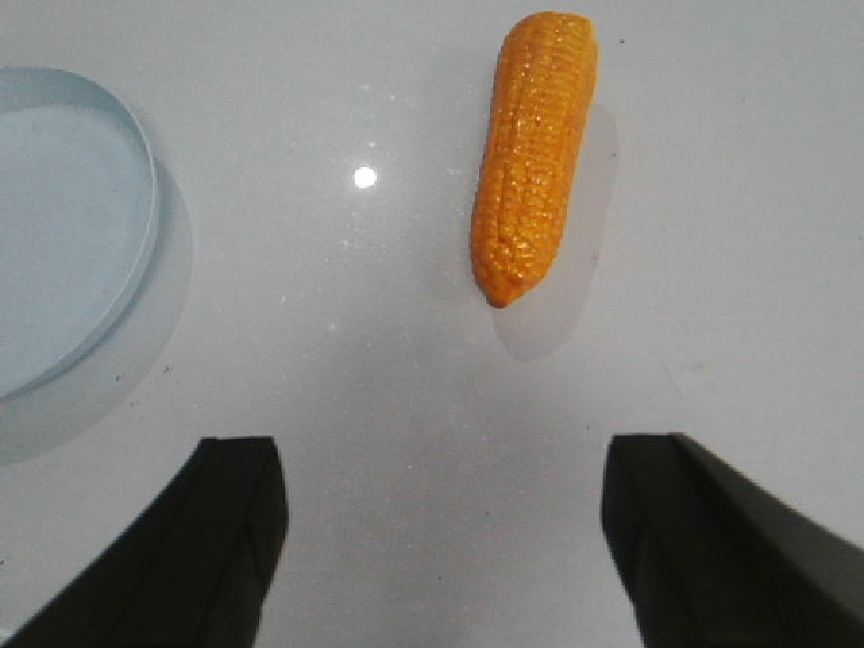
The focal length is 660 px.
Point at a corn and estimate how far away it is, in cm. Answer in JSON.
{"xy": [547, 60], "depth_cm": 28.1}
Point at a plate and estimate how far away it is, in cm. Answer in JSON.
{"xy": [78, 192], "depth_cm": 34.2}
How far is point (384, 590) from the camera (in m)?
0.261
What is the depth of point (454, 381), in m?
0.285
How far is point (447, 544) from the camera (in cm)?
26.3
